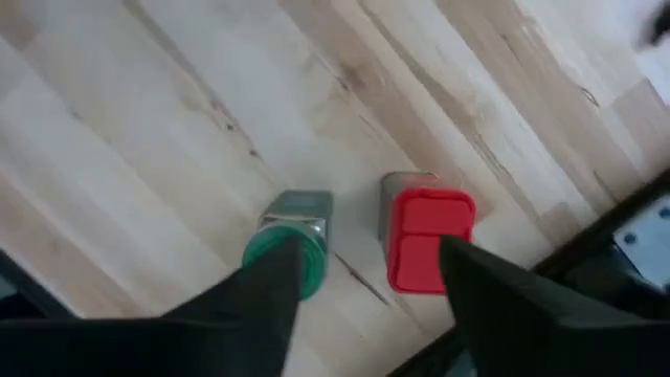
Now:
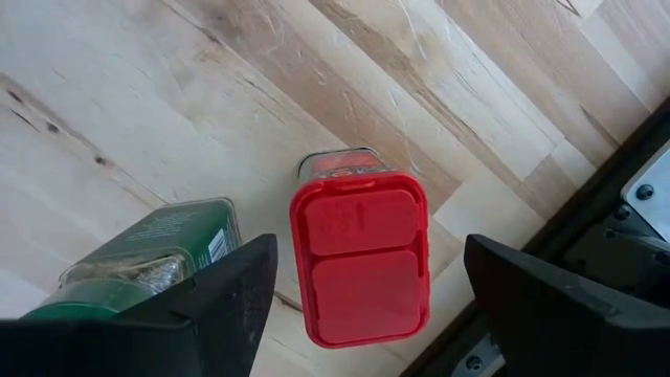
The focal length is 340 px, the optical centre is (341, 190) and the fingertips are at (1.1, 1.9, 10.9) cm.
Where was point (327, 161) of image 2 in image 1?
[408, 178]
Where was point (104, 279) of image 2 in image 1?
[290, 220]
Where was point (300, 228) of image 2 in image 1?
[400, 214]
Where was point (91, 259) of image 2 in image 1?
[275, 210]
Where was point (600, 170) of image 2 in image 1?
[602, 218]
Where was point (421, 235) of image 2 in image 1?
[469, 230]
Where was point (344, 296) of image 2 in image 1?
[417, 260]
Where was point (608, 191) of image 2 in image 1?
[604, 233]
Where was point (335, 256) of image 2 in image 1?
[417, 234]
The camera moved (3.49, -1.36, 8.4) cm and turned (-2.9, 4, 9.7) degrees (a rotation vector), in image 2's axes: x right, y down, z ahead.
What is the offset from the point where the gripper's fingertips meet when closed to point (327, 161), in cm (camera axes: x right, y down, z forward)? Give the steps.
Match in image 1: (408, 178)
Lens distortion: small
Without the rotation = (408, 178) rotated by (2.9, -4, -9.7) degrees = (380, 152)
Shift in x = 380 − 327 = 53 px
Pixels from centre = 380 − 341 = 39 px
Depth = (focal length × move right − pixels from centre × move ahead) / shift = (340 × 3.49 − 39 × 8.4) / 53 = (1186.6 − 327.6) / 53 = 859 / 53 = 16.2 cm
Right of the camera = (x − centre x) × depth / focal length = (327 − 341) × 16.2 / 340 = -0.7 cm
Down from the camera = (y − centre y) × depth / focal length = (161 − 190) × 16.2 / 340 = -1.4 cm
From the fingertips = (right, down, depth) − fingertips = (-0.7, -1.4, 16.2) − (1.1, 1.9, 10.9) = (-1.8, -3.3, 5.3) cm
Is that point where the fingertips would close? no
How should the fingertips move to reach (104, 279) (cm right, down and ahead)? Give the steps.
Match in image 1: (290, 220)
Lens distortion: small
Without the rotation = (290, 220) rotated by (2.9, -4, -9.7) degrees = (270, 213)
Shift in x = 270 − 104 = 166 px
Pixels from centre = 270 − 341 = -71 px
Depth = (focal length × move right − pixels from centre × move ahead) / shift = (340 × 3.49 − (-71) × 8.4) / 166 = (1186.6 − (-596.4)) / 166 = 1783 / 166 = 10.7 cm
Right of the camera ≈ -7.6 cm
Down from the camera ≈ 2.9 cm
From the fingertips = (right, down, depth) − fingertips = (-7.6, 2.9, 10.7) − (1.1, 1.9, 10.9) = (-8.7, 1.0, -0.2) cm
Is that point where the fingertips would close? no
